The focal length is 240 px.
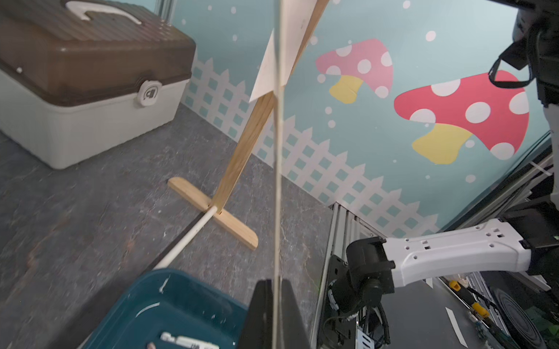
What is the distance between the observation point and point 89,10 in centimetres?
39.2

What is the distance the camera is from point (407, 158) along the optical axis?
666mm

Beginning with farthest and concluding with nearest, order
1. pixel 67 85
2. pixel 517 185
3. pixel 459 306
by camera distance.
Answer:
1. pixel 459 306
2. pixel 517 185
3. pixel 67 85

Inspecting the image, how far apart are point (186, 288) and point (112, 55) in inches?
13.74

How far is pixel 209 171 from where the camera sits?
1.960ft

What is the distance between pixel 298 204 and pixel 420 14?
50.8 cm

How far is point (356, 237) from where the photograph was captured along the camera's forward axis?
0.713 m

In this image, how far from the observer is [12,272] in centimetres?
29.3

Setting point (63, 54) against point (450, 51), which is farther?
point (450, 51)

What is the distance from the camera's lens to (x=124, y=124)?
468 mm

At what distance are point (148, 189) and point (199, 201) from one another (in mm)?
100

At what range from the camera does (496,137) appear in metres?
0.586

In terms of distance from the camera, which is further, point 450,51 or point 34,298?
point 450,51

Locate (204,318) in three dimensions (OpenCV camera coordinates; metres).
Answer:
(-0.110, 0.194, 0.360)

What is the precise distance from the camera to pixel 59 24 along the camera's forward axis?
31.8 centimetres

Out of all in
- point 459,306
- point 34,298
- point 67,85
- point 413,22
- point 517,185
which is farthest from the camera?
point 459,306

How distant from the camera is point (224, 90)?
74.2 centimetres

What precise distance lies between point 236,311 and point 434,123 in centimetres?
59.6

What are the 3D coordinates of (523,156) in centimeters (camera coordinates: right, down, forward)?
(57.1, -4.2, 58.9)

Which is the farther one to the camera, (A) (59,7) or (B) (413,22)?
(B) (413,22)

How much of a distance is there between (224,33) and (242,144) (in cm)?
43.7

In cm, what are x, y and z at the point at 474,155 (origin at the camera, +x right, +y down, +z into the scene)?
(48.2, -4.5, 61.7)

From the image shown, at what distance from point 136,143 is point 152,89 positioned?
0.461 feet
